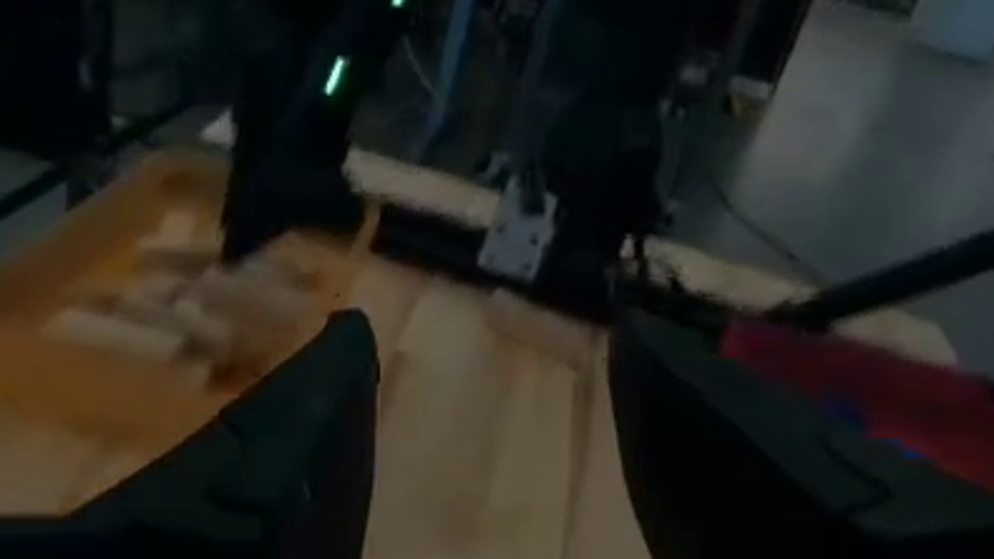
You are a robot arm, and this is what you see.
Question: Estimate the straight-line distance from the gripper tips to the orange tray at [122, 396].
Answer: Approximately 38.7 centimetres

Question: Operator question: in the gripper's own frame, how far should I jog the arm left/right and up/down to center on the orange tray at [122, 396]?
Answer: Left: 17.7 centimetres, then down: 19.0 centimetres

